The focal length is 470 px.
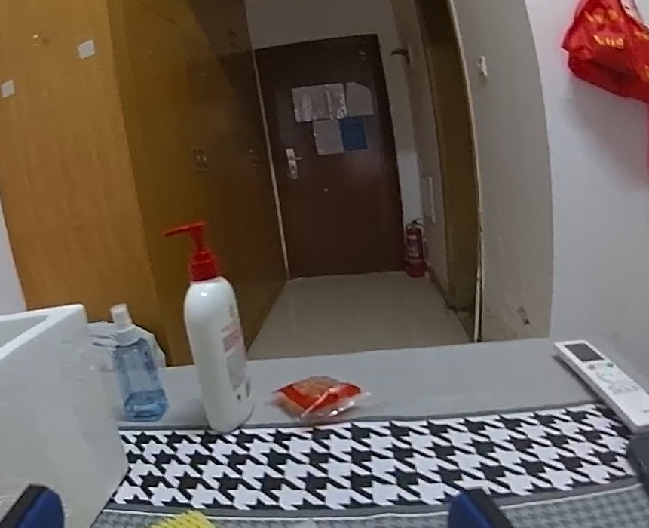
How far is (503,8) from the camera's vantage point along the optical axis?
1.299 meters

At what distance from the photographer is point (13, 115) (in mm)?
1361

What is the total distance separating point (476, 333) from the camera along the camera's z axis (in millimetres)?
2217

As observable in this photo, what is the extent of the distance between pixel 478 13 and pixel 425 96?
55.08 inches

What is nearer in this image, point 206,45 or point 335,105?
point 206,45

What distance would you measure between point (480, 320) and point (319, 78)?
2507 mm

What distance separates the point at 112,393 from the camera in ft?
1.717

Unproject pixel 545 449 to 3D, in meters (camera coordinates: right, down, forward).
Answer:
(0.196, 0.146, 0.342)

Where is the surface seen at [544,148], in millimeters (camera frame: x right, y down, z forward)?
(656, -367, 1240)

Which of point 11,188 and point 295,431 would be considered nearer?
point 295,431

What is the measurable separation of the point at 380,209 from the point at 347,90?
1.052m

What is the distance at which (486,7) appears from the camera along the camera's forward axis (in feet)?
4.753

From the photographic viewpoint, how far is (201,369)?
1.329ft

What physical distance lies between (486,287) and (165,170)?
4.848 feet

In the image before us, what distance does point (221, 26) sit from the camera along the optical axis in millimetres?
2767

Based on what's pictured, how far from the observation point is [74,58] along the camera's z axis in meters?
1.313

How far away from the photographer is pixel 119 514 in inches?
11.87

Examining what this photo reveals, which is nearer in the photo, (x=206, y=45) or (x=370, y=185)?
(x=206, y=45)

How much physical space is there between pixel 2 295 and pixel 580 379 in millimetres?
1739

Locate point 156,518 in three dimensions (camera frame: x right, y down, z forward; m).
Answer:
(-0.127, 0.193, 0.298)

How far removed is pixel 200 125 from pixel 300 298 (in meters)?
1.685

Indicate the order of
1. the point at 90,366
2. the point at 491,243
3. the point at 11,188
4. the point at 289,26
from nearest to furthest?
the point at 90,366 → the point at 11,188 → the point at 491,243 → the point at 289,26

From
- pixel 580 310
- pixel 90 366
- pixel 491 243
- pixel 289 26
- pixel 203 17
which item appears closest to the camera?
pixel 90 366
